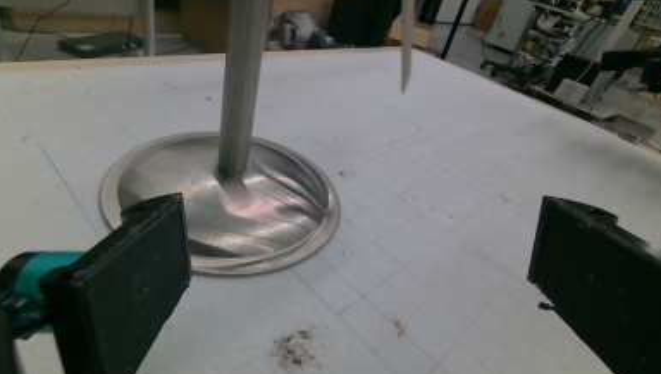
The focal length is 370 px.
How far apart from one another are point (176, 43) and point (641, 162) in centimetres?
239.0

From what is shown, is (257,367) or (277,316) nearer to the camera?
(257,367)

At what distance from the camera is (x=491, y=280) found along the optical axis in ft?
0.77

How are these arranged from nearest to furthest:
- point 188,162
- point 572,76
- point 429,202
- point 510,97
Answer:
point 188,162 → point 429,202 → point 510,97 → point 572,76

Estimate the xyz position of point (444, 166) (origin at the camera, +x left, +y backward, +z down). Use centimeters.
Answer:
(-10.7, -35.2, -1.9)

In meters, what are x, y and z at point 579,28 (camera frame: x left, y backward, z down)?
(-2.208, -3.359, -1.407)

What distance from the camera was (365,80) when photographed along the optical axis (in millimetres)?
509

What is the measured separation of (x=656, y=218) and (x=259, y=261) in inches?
15.52

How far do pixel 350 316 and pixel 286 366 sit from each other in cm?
4.2

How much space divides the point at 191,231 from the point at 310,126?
0.589 ft

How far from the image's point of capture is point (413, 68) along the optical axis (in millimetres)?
630

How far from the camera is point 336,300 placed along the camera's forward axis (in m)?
0.19

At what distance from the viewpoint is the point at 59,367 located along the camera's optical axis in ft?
0.44

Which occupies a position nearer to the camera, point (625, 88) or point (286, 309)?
point (286, 309)

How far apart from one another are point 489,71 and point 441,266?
3.66 meters

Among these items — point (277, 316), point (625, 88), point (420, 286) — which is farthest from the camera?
point (625, 88)

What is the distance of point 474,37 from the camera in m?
4.16

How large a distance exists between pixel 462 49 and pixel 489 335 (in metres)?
4.02

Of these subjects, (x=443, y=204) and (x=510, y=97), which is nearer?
(x=443, y=204)

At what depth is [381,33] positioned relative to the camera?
2.70 m

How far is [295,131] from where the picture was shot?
0.34 metres

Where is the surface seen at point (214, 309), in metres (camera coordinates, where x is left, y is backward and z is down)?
(0.054, -0.172, 0.057)

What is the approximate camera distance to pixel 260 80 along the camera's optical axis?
425mm
